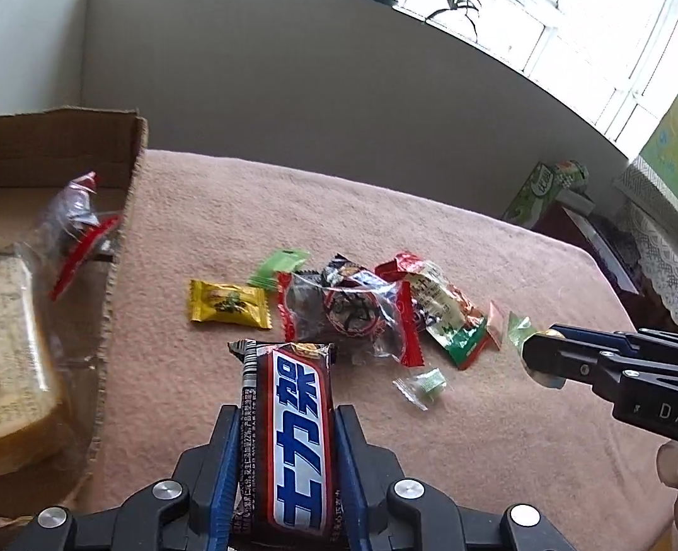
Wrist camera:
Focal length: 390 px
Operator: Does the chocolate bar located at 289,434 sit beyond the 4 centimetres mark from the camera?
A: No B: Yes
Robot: B
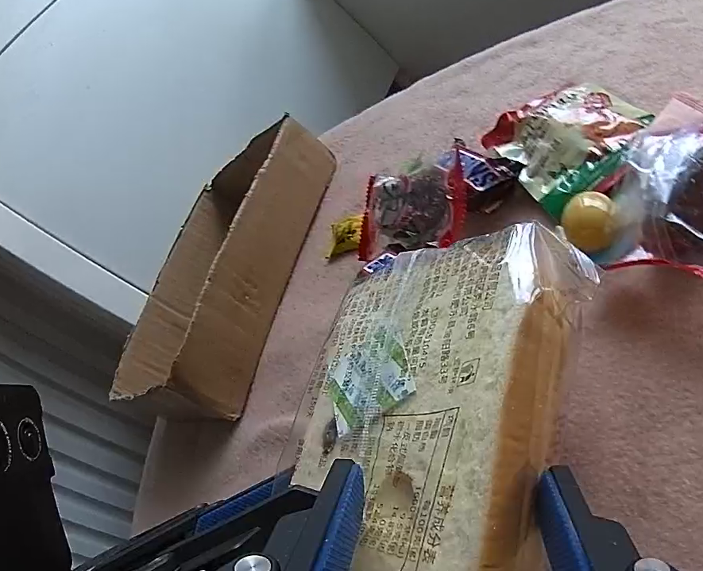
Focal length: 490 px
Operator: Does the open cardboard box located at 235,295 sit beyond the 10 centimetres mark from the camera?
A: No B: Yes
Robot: B
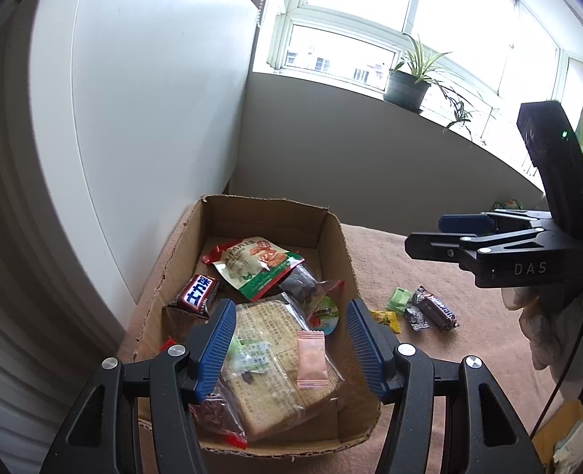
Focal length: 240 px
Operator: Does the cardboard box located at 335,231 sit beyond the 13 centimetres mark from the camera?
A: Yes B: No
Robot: A
